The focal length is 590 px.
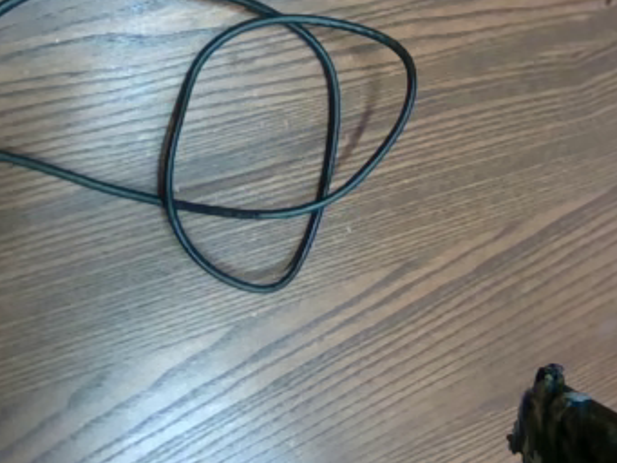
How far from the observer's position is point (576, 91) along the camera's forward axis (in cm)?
36.9

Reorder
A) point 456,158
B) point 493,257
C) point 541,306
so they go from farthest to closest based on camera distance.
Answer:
point 541,306 → point 493,257 → point 456,158

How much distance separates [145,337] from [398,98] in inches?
7.24

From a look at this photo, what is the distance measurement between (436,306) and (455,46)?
0.151 metres

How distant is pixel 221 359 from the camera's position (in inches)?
12.38

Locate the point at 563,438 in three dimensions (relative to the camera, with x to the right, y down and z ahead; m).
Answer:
(0.037, 0.030, 0.092)

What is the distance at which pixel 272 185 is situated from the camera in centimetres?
30.5

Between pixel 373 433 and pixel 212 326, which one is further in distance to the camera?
pixel 373 433

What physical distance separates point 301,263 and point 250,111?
8.5cm

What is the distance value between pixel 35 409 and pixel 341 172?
0.196m

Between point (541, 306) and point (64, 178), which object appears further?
point (541, 306)

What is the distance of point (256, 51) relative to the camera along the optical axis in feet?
0.936

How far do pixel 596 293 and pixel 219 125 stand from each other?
11.03 inches

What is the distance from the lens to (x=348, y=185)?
0.302 m

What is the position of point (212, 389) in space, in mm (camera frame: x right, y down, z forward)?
(-52, 84, 316)

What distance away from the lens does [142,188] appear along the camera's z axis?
0.912ft

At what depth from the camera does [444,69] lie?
33.0 centimetres

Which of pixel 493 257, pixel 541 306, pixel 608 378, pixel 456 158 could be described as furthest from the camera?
pixel 608 378

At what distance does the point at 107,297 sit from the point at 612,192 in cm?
32.0

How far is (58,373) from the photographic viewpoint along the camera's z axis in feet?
0.922

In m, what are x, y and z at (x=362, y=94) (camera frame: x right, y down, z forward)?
(0.028, -0.073, 0.314)

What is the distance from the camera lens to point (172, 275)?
0.963 ft
